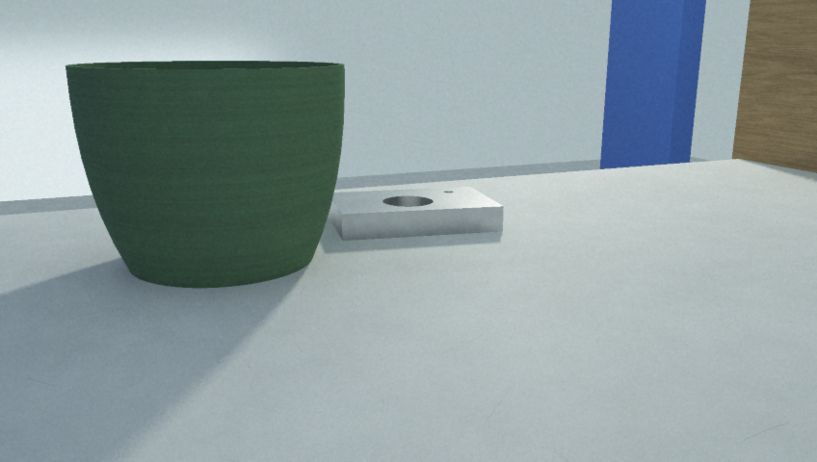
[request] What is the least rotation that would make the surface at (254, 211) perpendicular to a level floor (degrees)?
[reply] 13°
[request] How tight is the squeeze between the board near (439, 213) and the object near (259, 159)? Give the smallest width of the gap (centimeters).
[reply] 2 centimetres
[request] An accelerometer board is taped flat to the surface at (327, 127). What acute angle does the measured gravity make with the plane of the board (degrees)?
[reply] 4°
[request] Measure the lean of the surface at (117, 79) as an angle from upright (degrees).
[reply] 1°
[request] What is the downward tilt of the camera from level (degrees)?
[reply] 15°
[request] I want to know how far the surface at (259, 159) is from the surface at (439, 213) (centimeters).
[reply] 18 centimetres
